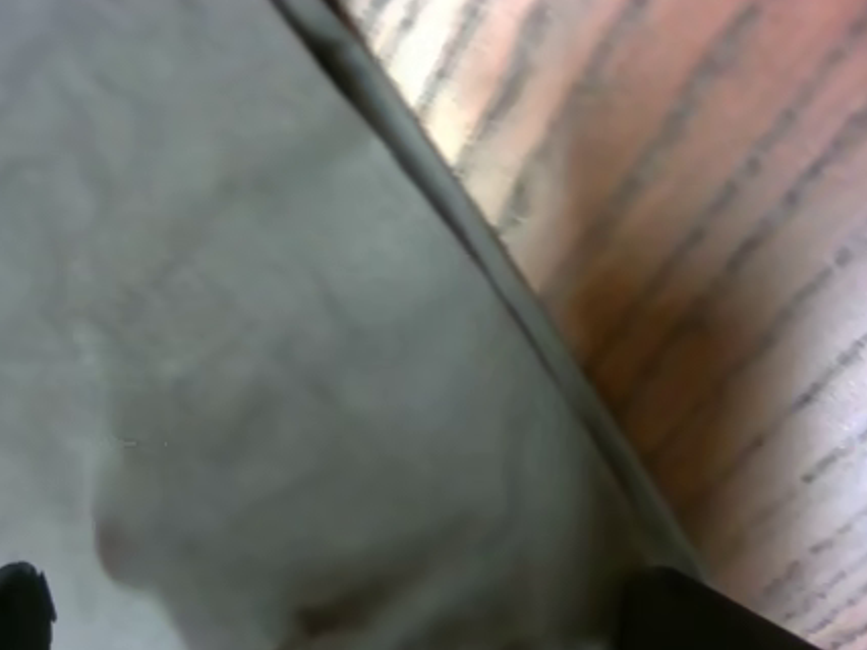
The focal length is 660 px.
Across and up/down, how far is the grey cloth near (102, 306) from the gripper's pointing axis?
left 1.6 inches; up 1.2 inches
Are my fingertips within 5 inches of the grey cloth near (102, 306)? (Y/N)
Y
